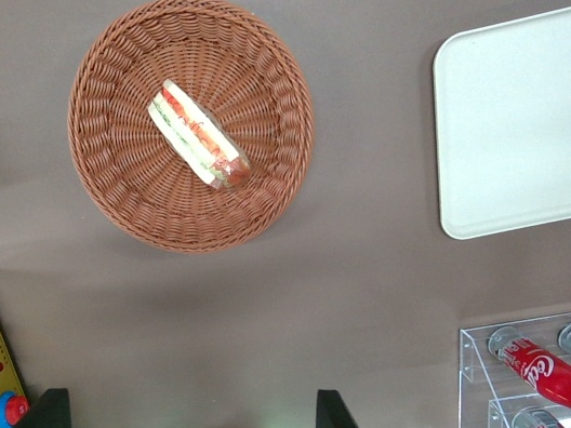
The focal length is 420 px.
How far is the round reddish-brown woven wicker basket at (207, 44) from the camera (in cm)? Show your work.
Actual span: about 29.0 cm
Opposite edges: (68, 124), (313, 124)
Apparent span = 313 - 68 = 245 px
Distance = focal length * actual span / apparent span = 420 * 29.0 / 245 = 49.7 cm
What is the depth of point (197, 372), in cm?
67.5
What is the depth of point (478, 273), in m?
0.618
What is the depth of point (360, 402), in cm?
69.4
